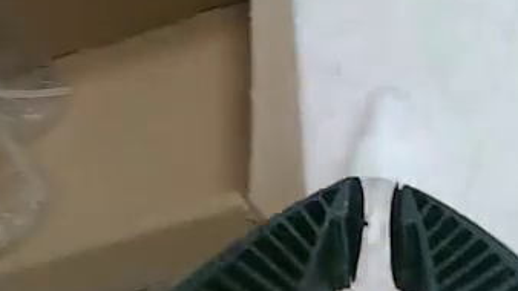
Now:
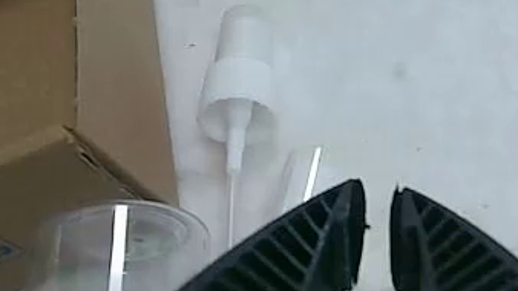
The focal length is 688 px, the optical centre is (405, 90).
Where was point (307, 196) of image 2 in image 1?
hidden
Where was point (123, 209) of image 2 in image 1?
hidden
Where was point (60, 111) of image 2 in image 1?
[206, 161]
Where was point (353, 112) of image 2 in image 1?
[481, 201]
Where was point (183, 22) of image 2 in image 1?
[324, 92]
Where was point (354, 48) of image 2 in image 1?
[485, 138]
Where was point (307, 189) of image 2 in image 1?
hidden
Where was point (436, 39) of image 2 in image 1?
out of view
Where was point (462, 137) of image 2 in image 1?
out of view
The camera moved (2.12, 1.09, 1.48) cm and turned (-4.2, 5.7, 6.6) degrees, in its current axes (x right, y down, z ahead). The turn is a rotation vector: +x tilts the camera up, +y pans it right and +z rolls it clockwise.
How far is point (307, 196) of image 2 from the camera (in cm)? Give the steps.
Match in image 1: hidden, so can't triangulate
Depth by eye ≈ 19.6 cm
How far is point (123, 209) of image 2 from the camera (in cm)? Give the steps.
Match in image 1: hidden, so can't triangulate
Depth by eye ≈ 18.2 cm
